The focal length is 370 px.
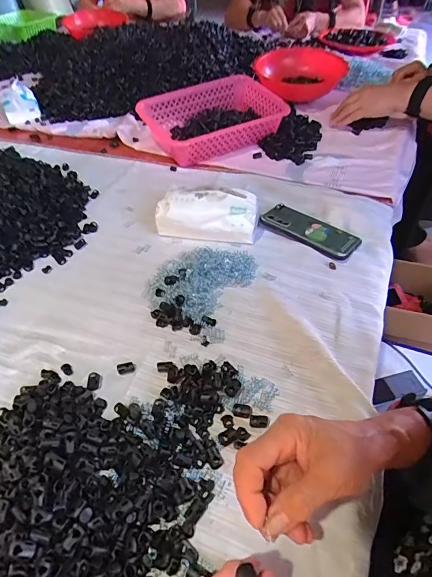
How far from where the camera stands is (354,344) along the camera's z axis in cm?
47.9

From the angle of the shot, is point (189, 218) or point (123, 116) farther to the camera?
point (123, 116)

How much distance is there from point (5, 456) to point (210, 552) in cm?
22.1

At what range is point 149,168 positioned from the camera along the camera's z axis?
79.6 cm

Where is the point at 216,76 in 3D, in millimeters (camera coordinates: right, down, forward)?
(1, -548, 957)

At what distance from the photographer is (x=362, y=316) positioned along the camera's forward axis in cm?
50.8

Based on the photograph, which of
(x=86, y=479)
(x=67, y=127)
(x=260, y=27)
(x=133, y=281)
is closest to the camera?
(x=86, y=479)

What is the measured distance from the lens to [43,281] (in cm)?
57.3

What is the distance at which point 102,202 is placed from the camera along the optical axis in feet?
2.352

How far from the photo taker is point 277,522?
25.1cm

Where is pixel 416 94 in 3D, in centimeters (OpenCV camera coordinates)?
(47.1, -45.4, 86.9)

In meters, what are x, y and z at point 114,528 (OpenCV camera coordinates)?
(-0.090, 0.213, 0.329)

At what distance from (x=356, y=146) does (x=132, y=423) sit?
77.9 cm

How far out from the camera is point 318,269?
57.1cm

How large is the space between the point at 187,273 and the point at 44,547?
35.6 centimetres

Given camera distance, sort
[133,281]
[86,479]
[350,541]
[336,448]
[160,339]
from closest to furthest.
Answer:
[336,448] < [350,541] < [86,479] < [160,339] < [133,281]

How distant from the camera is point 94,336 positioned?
19.56 inches

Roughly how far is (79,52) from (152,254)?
79.0cm

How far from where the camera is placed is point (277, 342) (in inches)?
18.90

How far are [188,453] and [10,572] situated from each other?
0.564 feet

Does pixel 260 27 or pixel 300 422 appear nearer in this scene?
pixel 300 422

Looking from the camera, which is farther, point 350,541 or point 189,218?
point 189,218

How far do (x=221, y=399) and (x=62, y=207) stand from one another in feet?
1.503
